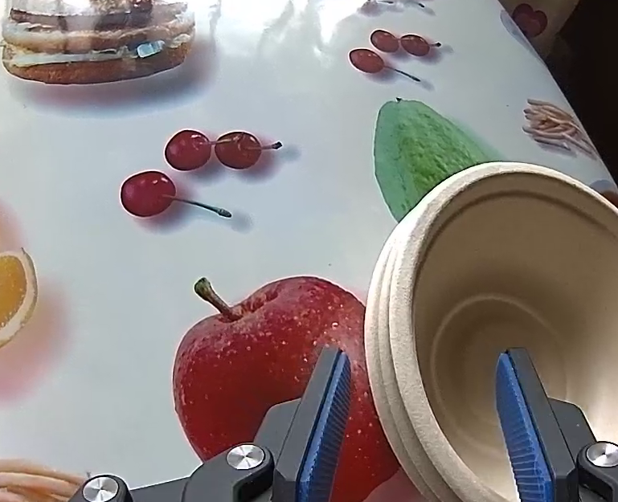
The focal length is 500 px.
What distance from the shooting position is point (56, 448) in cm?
12.8

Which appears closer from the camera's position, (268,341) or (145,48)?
(268,341)

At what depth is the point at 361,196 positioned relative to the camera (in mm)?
207

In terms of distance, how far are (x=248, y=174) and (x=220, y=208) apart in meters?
0.02

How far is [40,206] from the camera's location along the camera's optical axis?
157 millimetres

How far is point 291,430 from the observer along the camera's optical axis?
0.09m

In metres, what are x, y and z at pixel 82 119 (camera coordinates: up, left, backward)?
(0.050, 0.092, -0.176)

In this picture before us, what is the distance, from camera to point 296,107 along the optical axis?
217mm

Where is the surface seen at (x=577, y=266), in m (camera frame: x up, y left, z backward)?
(-0.007, -0.103, -0.171)

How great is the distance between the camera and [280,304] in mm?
175

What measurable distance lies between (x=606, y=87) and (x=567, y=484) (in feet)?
3.27

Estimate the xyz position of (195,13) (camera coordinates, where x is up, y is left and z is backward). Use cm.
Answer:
(11.4, 6.1, -22.0)

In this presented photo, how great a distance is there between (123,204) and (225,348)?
0.06 metres

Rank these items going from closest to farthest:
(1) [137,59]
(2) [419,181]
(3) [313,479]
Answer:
1. (3) [313,479]
2. (1) [137,59]
3. (2) [419,181]

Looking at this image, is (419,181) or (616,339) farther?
(419,181)

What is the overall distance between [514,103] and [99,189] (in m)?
0.24

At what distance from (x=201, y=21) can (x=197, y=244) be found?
11.8 cm

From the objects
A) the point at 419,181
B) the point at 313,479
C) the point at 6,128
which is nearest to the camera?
the point at 313,479

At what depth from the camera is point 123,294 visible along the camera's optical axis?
6.16 inches

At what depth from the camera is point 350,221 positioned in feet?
0.66

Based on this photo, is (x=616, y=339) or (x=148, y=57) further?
(x=148, y=57)

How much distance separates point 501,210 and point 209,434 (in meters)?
0.12

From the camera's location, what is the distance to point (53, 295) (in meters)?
0.15
